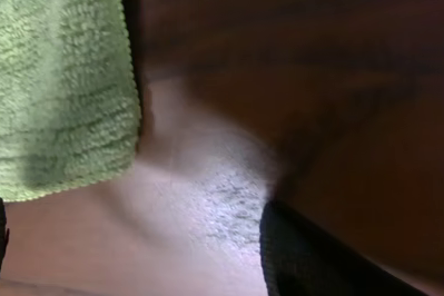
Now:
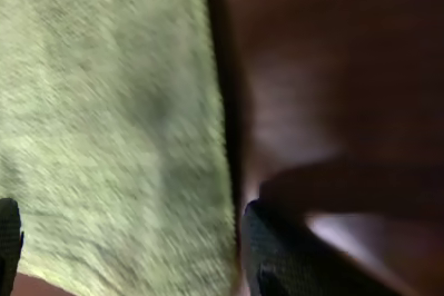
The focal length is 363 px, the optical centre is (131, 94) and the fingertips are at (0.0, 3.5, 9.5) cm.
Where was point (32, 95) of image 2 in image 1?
out of view
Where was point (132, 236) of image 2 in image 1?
[35, 104]
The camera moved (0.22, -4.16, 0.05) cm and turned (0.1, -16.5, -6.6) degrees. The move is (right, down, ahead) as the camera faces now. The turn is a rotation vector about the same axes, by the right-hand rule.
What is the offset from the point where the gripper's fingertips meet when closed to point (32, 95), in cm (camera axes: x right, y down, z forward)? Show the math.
Match in image 1: out of view, so can't triangulate
Depth by eye: about 14.4 cm
Right of the camera = (x - centre x) * depth / focal length = (32 - 131) * 14.4 / 363 = -3.9 cm
Down from the camera = (y - centre y) * depth / focal length = (95 - 94) * 14.4 / 363 = 0.0 cm
Offset = (right, down, depth) - fingertips = (-3.9, 0.0, 14.4) - (0.0, 3.5, 9.5) = (-3.9, -3.5, 4.9) cm
Would closing now pinch that exact spot? no
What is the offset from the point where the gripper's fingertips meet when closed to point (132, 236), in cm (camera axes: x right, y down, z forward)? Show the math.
Match in image 1: (35, 104)
Lens distortion: small
With the camera's turn undone = (35, 104) rotated by (-0.1, 16.5, 6.6) degrees = (141, 99)
Parallax in y = 99 - 236 = -137 px
Pixels from centre = 99 - 94 = 5 px
Depth = (focal length * move down - pixels from centre * move ahead) / parallax = (363 * (-4.16) - 5 * 0.05) / (-137) = (-1510.08 - 0.25) / (-137) = -1510.33 / (-137) = 11.0 cm
Right of the camera = (x - centre x) * depth / focal length = (132 - 131) * 11.0 / 363 = 0.0 cm
Down from the camera = (y - centre y) * depth / focal length = (236 - 94) * 11.0 / 363 = 4.3 cm
Offset = (right, down, depth) - fingertips = (0.0, 4.3, 11.0) - (0.0, 3.5, 9.5) = (0.0, 0.8, 1.5) cm
Would closing now pinch that exact spot? maybe
